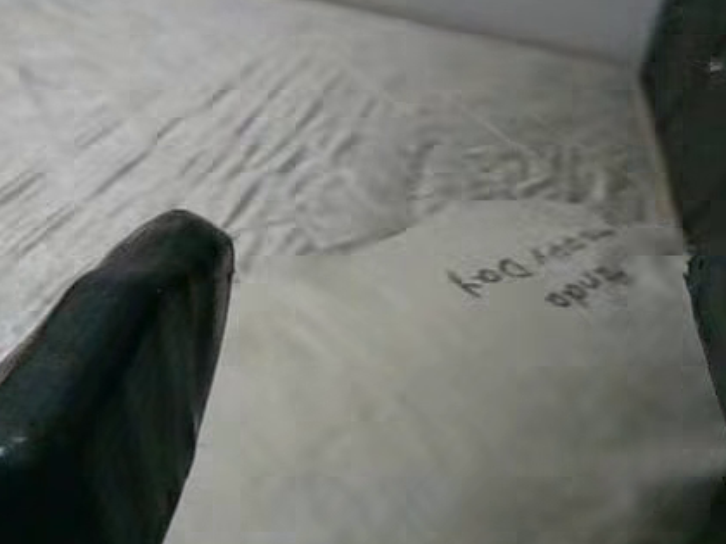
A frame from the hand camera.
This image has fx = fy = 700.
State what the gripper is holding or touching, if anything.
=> Possibly the pale sheet; contact is unclear
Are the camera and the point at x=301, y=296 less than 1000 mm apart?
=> Yes.
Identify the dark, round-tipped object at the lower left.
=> A gripper finger
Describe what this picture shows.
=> A blurry close-up shows a pale, wrinkled surface and a smoother pale area with upside-down dark handwriting, with dark gripper parts at the left and right edges.
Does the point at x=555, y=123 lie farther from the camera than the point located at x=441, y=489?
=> Yes.
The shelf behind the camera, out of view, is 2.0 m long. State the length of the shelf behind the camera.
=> The shelf behind the camera is 2.0 m long.
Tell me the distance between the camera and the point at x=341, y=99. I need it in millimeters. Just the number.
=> 1012
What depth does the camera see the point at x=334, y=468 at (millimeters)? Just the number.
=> 331
